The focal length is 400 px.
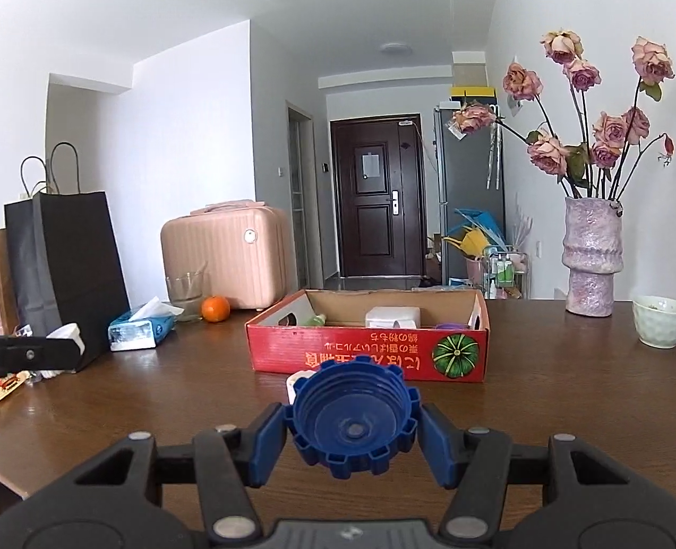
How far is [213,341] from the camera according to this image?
0.70 meters

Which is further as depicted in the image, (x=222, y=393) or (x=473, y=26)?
(x=473, y=26)

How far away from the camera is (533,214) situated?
2046 mm

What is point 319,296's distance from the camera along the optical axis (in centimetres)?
73.6

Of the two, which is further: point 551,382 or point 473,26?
point 473,26

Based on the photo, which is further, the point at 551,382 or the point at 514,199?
the point at 514,199

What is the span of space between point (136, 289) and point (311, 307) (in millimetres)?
3412

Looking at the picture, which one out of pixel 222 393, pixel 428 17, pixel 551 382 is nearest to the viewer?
pixel 551 382

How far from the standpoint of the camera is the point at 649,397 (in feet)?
1.15

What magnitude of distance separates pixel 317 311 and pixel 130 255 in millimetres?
3405

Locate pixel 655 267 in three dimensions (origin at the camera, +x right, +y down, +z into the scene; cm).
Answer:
(72.8, -3.9, 69.8)

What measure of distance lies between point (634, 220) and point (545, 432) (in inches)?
31.09

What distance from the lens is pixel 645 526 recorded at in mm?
40

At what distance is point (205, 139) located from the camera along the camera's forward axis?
10.131 ft

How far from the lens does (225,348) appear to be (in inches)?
25.82

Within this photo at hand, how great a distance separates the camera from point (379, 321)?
64.1 centimetres

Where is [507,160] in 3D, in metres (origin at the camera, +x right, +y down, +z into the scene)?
(1.281, -0.901, 2.748)

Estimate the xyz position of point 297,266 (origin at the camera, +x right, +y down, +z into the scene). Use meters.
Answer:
(-0.420, -0.088, 4.122)

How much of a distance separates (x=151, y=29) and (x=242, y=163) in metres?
1.53

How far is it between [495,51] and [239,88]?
6.867ft

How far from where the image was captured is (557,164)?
0.55 m

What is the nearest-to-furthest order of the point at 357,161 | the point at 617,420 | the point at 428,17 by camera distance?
the point at 617,420, the point at 428,17, the point at 357,161

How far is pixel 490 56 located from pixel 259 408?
3558 mm
